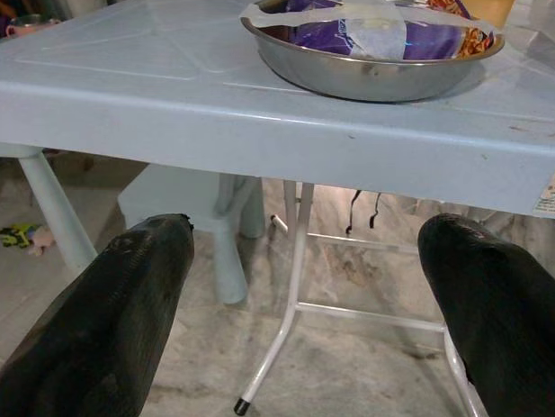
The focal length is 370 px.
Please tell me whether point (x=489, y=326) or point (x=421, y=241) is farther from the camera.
point (x=421, y=241)
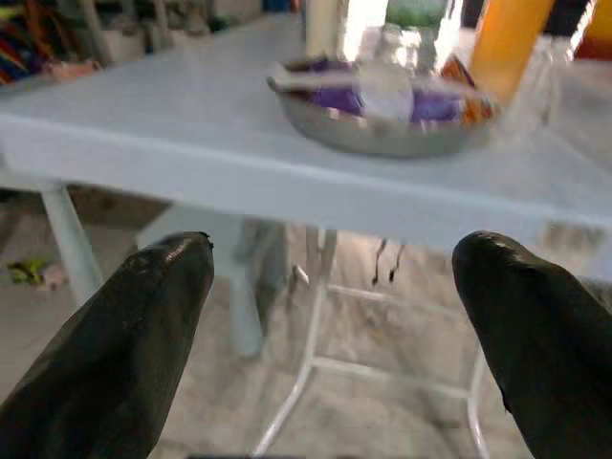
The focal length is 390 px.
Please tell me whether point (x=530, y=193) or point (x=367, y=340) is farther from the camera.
point (x=367, y=340)
